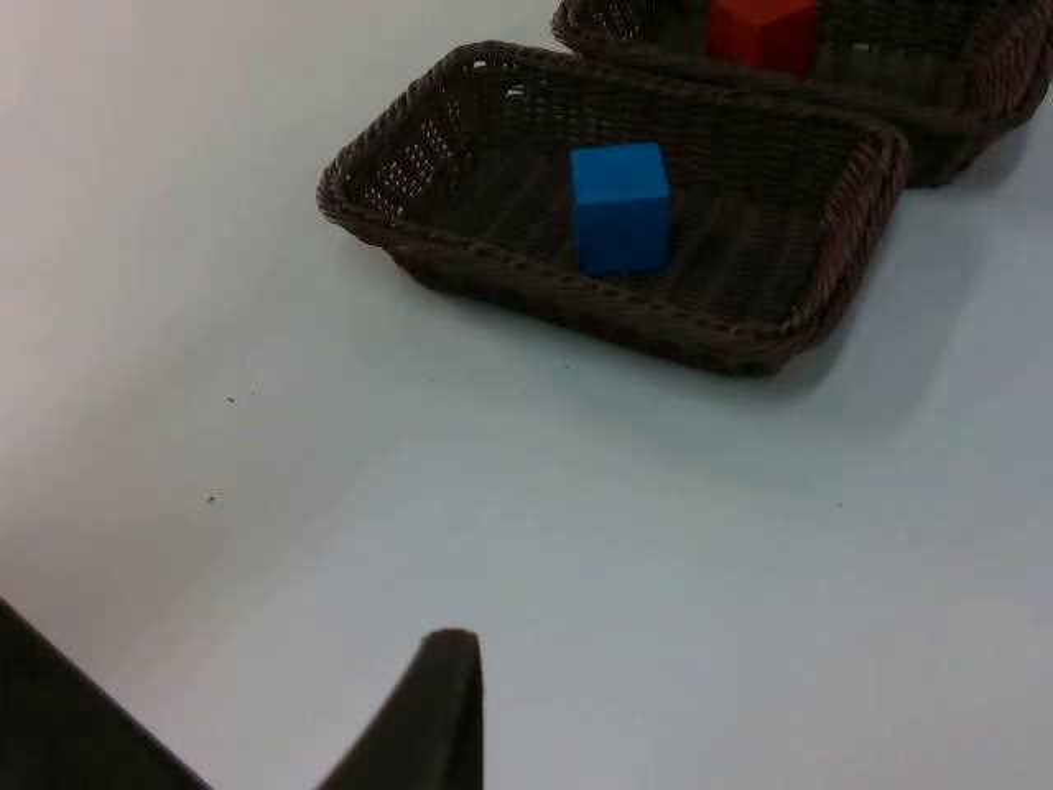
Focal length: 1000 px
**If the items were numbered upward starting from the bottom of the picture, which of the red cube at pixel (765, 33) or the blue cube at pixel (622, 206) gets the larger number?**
the red cube

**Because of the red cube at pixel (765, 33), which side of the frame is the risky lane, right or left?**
right

